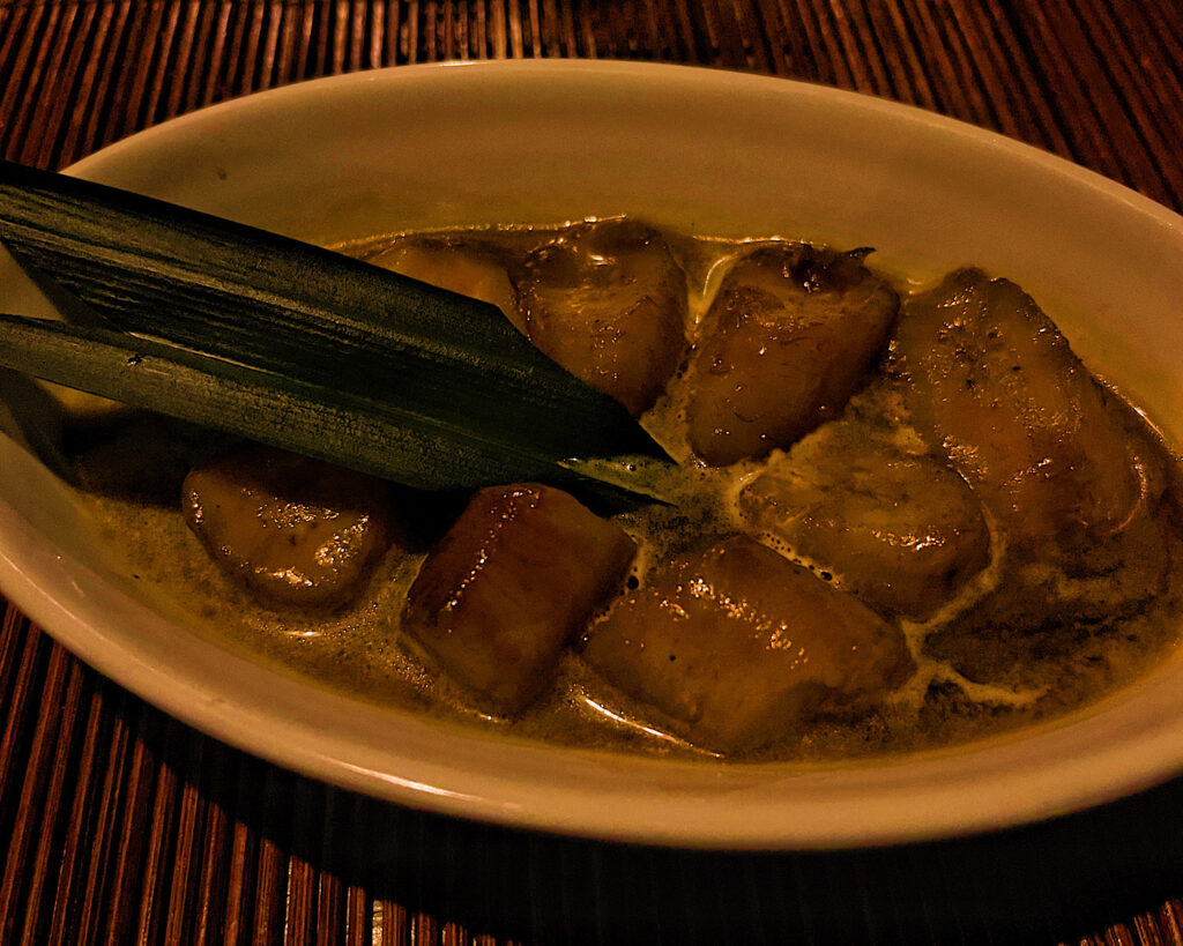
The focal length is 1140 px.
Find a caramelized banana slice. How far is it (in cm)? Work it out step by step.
Location: (745, 646)
Endpoints: (589, 639), (908, 657)
Size in pixels = √((908 − 589)² + (657 − 639)²) = 320 px
True size ≈ 4.6 cm
Distance from the camera = focal length × true size ÷ size in pixels = 1140 × 4.6 ÷ 320 = 16.4 cm
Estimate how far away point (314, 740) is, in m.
0.143
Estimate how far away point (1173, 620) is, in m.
0.181
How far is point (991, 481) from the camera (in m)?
0.187
